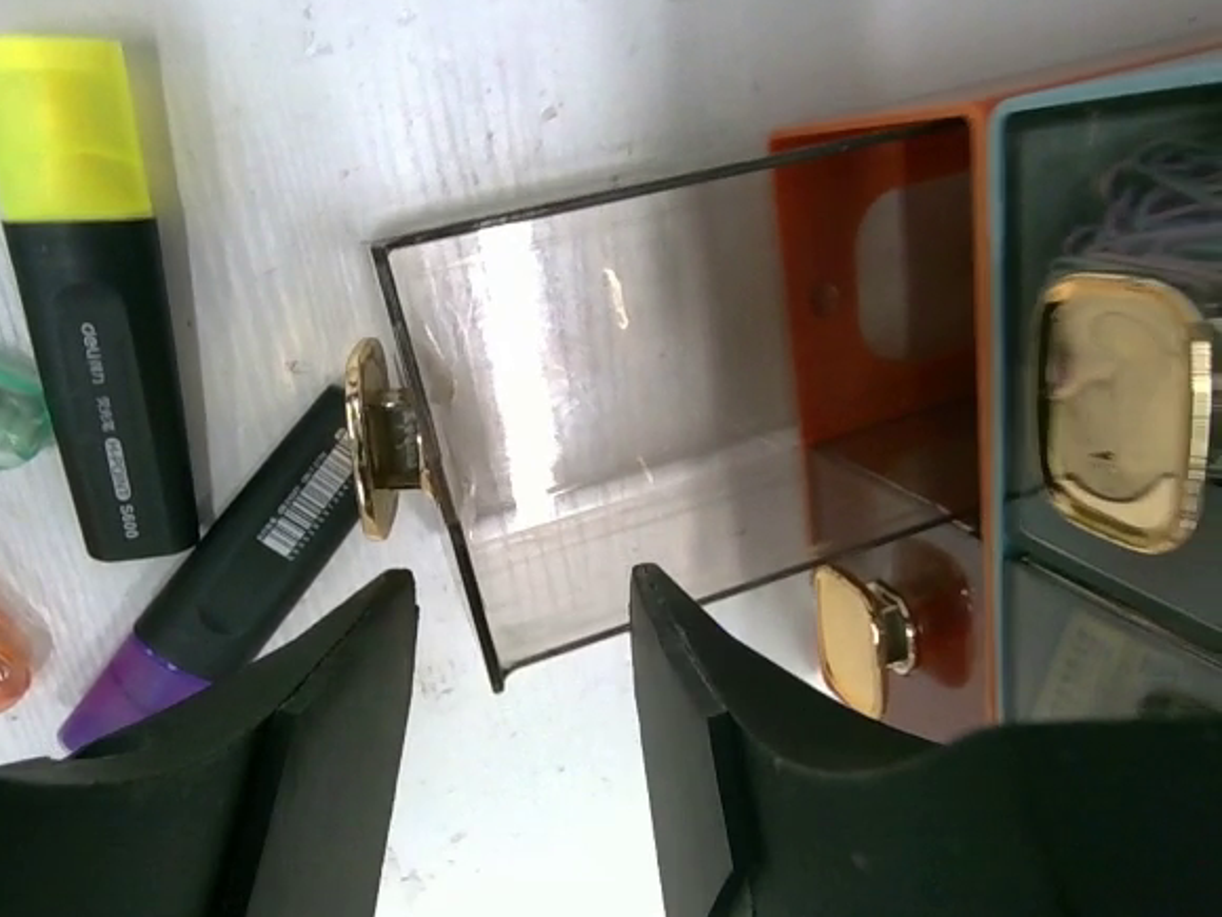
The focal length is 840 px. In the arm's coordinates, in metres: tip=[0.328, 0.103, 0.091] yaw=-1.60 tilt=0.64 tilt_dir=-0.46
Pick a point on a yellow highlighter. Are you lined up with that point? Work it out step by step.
Yellow highlighter: pixel (53, 93)
Spot straight below the gripper: (454, 481)
Gap right in the image ≈ -0.073 m
Gap up in the image ≈ 0.087 m
Image right, in the arm's axes = (cos(yaw), sin(yaw)) = (cos(-1.60), sin(-1.60)) = (-0.029, -1.000)
Image up, in the arm's axes = (-sin(yaw), cos(yaw)) = (1.000, -0.029)
Move = gap right × image right + gap up × image up = -0.073 × (-0.029, -1.000) + 0.087 × (1.000, -0.029) = (0.089, 0.070) m
New position = tip + move = (0.328, 0.103) + (0.089, 0.070) = (0.417, 0.173) m
Distance to move = √(0.089² + 0.070²) = 0.113 m
Lined up (within 0.02 m)? 0.113 ≥ 0.02, so no
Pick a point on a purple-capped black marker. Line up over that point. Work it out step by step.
Purple-capped black marker: pixel (264, 551)
Spot straight below the gripper: (454, 481)
Gap right in the image ≈ -0.047 m
Gap up in the image ≈ -0.007 m
Image right, in the arm's axes = (cos(yaw), sin(yaw)) = (cos(-1.60), sin(-1.60)) = (-0.029, -1.000)
Image up, in the arm's axes = (-sin(yaw), cos(yaw)) = (1.000, -0.029)
Move = gap right × image right + gap up × image up = -0.047 × (-0.029, -1.000) + (-0.007) × (1.000, -0.029) = (-0.006, 0.047) m
New position = tip + move = (0.328, 0.103) + (-0.006, 0.047) = (0.322, 0.150) m
Distance to move = √((-0.006)² + 0.047²) = 0.047 m
Lined up already (within 0.02 m)? 0.047 ≥ 0.02, so no
